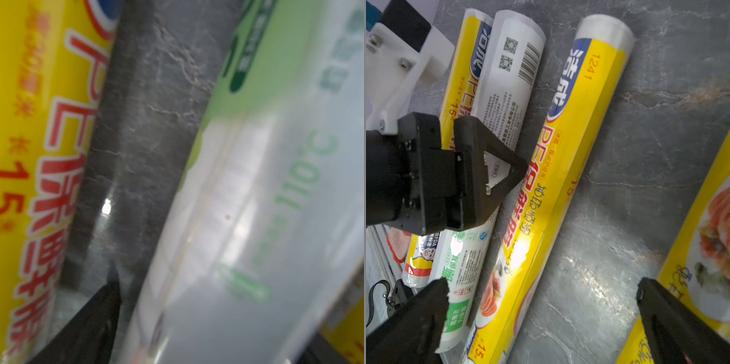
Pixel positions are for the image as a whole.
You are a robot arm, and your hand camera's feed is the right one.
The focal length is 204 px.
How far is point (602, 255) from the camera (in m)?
0.152
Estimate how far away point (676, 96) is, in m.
0.133
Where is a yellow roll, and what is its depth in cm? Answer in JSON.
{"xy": [561, 158], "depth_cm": 14.2}
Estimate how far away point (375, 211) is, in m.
0.111
